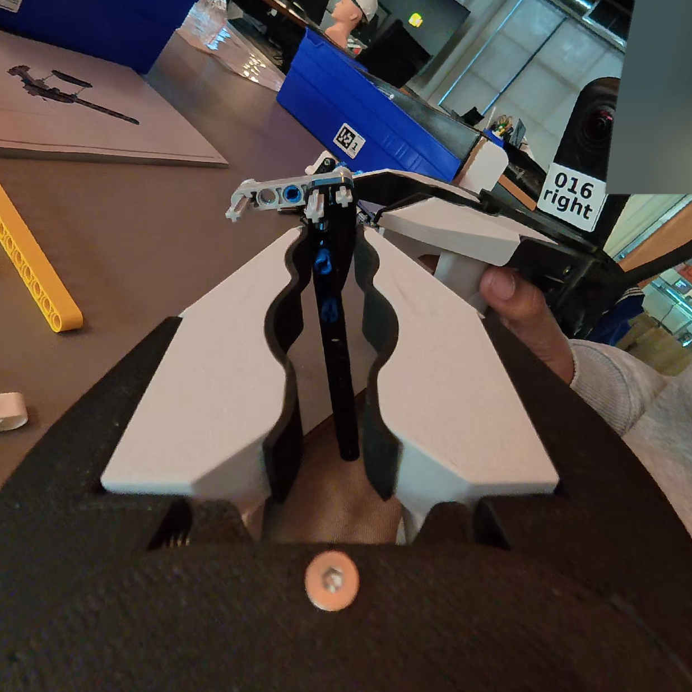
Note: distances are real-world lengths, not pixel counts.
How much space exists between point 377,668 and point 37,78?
0.34 metres

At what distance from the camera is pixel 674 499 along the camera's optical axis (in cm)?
20.2

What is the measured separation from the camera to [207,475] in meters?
0.07

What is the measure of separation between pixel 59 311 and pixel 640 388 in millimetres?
328

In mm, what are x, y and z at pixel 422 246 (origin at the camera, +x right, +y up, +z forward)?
(39, 53, 228)

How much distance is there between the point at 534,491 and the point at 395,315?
42 millimetres

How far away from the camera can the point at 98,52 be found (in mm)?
318

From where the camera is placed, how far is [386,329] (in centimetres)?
10.0

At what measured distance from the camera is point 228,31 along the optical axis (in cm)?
72.4

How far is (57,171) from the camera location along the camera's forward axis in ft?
0.70

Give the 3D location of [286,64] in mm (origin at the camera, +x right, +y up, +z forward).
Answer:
(-378, 1806, 2603)

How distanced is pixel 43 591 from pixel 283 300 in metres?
0.06

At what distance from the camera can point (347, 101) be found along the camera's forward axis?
54.4 cm

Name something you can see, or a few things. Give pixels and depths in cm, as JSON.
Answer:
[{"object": "grey cross-piece", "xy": [273, 195], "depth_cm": 13.8}, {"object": "grey table", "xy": [128, 259], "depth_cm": 20.6}, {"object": "long yellow beam", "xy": [12, 236], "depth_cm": 16.4}]

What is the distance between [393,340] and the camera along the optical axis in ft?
0.30
